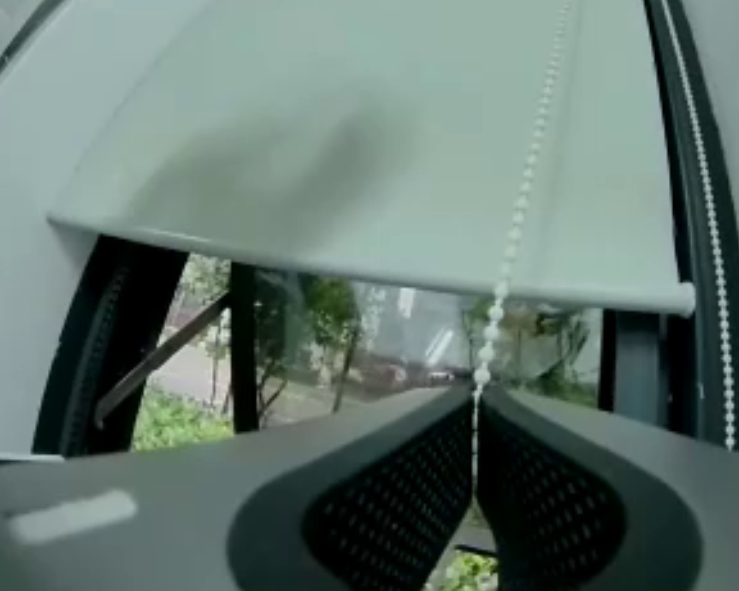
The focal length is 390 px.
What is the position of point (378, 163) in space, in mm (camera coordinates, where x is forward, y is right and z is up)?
(318, 5, 111)

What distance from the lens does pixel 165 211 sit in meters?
0.422

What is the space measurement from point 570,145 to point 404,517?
10.57 inches

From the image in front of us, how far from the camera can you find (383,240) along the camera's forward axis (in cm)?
29.4

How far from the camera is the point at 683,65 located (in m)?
0.212

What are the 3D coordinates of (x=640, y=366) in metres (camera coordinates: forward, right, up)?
(0.225, 0.179, -0.057)

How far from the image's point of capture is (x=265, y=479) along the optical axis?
0.069 meters

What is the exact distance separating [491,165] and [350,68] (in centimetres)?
21.4

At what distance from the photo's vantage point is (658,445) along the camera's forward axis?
63 millimetres

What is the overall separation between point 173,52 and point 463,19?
0.526m

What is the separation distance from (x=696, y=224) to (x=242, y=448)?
27.2 centimetres

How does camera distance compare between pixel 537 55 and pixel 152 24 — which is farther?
pixel 152 24

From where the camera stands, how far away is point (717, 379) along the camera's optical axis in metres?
0.169

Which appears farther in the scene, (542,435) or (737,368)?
(737,368)

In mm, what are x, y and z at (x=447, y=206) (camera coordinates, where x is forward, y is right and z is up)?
(278, 57, 65)

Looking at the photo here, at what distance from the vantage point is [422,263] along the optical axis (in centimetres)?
27.5

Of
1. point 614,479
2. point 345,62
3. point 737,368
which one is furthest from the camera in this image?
point 345,62

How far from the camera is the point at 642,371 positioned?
0.733 ft

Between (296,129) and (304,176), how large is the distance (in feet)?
0.211

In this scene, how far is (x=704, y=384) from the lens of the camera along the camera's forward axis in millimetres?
173

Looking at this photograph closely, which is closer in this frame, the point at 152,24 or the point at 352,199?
the point at 352,199

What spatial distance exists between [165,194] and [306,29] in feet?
0.880

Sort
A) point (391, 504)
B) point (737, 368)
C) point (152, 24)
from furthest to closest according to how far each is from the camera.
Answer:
point (152, 24)
point (737, 368)
point (391, 504)
